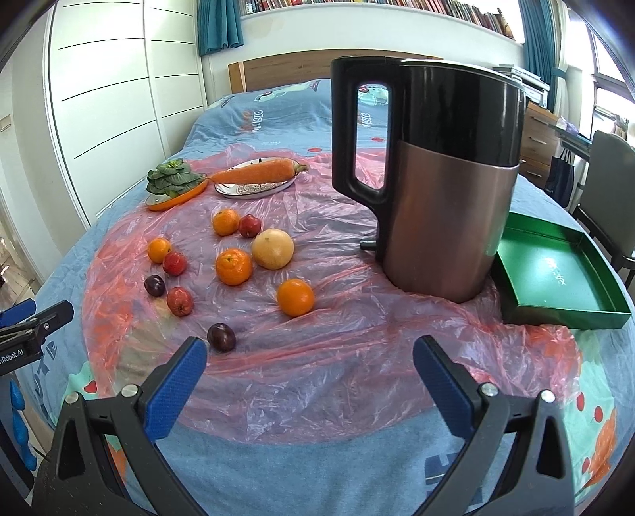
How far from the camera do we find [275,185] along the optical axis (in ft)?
1.556

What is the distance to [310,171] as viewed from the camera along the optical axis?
51.2 cm

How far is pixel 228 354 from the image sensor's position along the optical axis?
211mm

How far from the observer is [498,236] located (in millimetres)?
192

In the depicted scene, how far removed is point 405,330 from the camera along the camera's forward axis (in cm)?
20.4

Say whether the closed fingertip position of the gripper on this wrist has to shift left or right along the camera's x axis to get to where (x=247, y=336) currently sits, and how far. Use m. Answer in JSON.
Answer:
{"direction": "left", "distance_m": 0.061}

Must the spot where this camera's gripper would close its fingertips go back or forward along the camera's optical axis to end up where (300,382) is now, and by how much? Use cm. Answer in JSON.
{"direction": "forward", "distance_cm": 5.7}

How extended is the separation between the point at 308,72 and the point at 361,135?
103.0 centimetres

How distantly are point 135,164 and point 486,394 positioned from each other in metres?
1.489

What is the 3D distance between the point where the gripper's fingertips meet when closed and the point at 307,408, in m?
0.086

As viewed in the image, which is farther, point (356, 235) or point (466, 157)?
point (356, 235)

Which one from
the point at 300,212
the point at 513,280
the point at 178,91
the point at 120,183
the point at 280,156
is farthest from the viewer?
the point at 178,91

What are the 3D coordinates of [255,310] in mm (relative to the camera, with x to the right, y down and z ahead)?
(-58, 47, 251)

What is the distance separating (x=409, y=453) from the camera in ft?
0.430

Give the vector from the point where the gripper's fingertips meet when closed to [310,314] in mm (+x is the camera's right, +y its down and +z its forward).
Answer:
(-1, 11, 110)

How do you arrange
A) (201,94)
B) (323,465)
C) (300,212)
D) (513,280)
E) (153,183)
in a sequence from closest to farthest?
(323,465) < (513,280) < (300,212) < (153,183) < (201,94)

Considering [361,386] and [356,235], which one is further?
[356,235]

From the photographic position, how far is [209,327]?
0.237m

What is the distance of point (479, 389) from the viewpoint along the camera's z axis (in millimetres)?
60

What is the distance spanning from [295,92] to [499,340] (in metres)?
1.312

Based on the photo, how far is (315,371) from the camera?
191mm

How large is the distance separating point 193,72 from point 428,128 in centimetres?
202.7

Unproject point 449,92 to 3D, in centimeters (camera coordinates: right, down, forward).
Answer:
(10.3, -12.8, 12.3)

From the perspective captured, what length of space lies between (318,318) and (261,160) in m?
0.486

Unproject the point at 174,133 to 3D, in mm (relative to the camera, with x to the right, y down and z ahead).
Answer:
(-893, -870, 1250)
